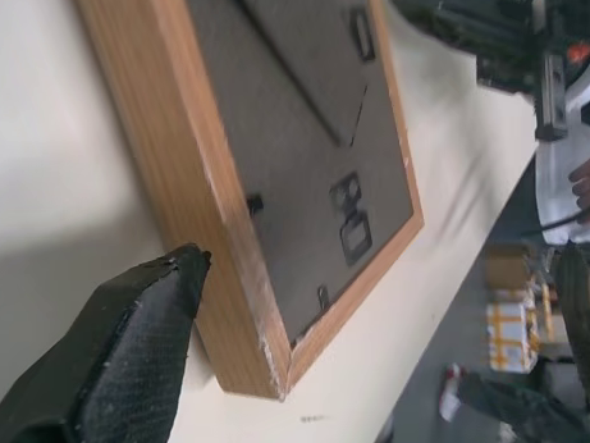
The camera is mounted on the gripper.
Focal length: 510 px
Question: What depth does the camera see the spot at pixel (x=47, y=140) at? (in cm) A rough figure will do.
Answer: 10 cm.

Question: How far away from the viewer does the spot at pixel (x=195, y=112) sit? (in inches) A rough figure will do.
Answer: 4 in.

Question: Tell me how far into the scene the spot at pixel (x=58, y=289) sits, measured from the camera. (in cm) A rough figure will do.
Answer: 11 cm.

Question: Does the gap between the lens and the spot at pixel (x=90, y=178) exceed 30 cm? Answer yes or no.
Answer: No.

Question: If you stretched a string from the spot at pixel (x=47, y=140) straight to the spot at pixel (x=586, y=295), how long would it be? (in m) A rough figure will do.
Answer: 0.11 m.

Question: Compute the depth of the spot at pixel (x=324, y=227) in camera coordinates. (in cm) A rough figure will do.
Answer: 14 cm.

